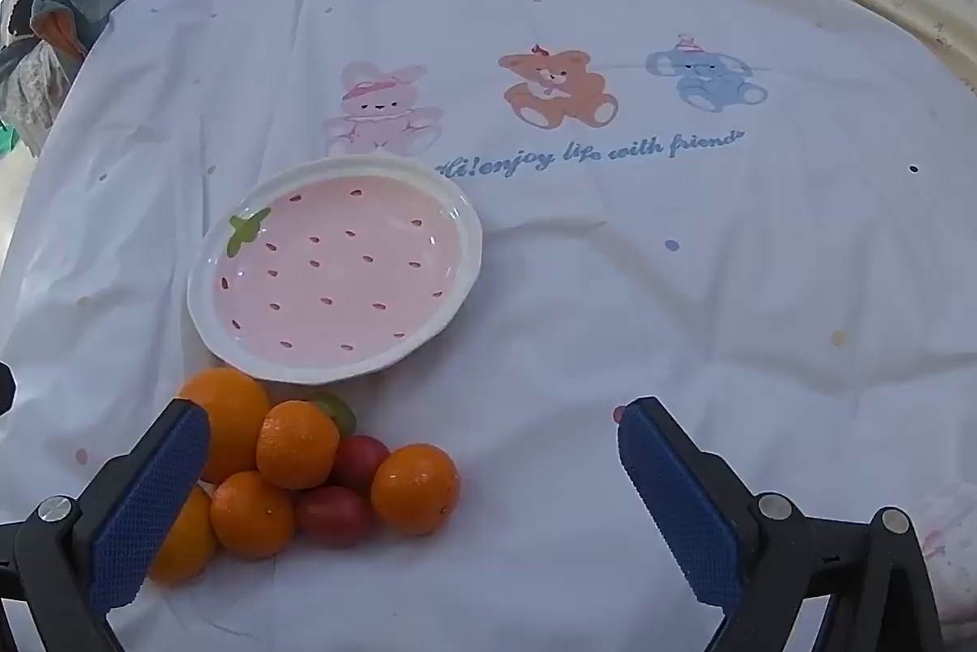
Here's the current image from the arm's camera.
Question: In the real world, how wide is the pink strawberty-patterned bowl at <335, 268>? No need to be exact.
Answer: ~20 centimetres

Question: Can you tell me which is farther away, the pink strawberty-patterned bowl at <335, 268> or the white printed sheet at <676, 290>?
Answer: The pink strawberty-patterned bowl

